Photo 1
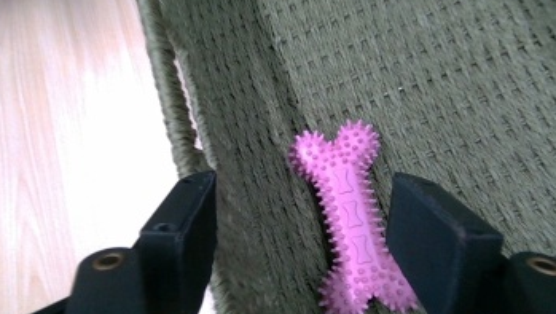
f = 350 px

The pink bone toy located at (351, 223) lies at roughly 19.8 centimetres from the camera.
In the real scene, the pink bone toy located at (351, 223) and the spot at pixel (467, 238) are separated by 13.3 centimetres, point to point.
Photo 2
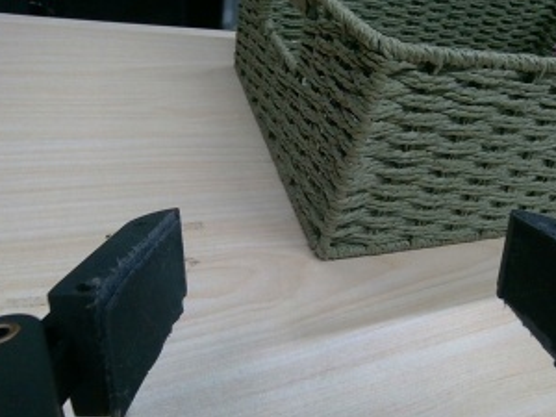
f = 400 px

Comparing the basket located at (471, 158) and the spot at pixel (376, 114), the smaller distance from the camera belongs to the spot at pixel (376, 114).
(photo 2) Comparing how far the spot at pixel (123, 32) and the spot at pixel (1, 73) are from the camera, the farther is the spot at pixel (123, 32).
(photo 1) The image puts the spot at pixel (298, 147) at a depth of 21.7 centimetres.
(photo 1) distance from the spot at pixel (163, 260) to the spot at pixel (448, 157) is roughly 21.4 centimetres
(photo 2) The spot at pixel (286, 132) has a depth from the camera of 26.8 centimetres.
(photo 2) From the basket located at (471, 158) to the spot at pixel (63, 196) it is 23.2 centimetres.
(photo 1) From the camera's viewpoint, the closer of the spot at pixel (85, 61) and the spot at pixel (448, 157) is the spot at pixel (448, 157).
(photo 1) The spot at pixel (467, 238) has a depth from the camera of 6.8 centimetres.
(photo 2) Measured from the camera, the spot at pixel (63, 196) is 24.2 centimetres away.
